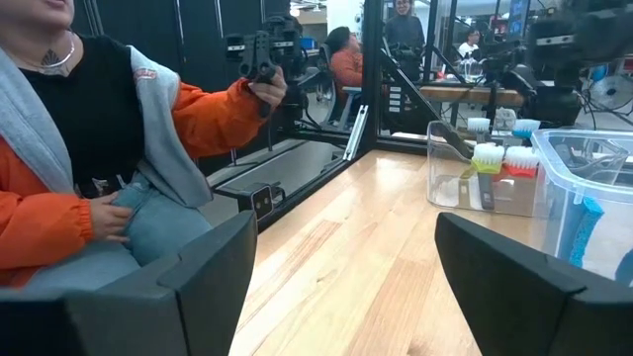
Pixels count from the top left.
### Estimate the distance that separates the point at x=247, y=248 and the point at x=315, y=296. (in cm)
About 26.8 centimetres

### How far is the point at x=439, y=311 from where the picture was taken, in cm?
About 31.6 centimetres

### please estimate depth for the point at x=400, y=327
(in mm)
About 299 millimetres

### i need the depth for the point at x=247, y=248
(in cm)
About 9.5 centimetres

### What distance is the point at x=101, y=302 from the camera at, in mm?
About 42 millimetres

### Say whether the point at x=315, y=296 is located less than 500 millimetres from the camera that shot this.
Yes

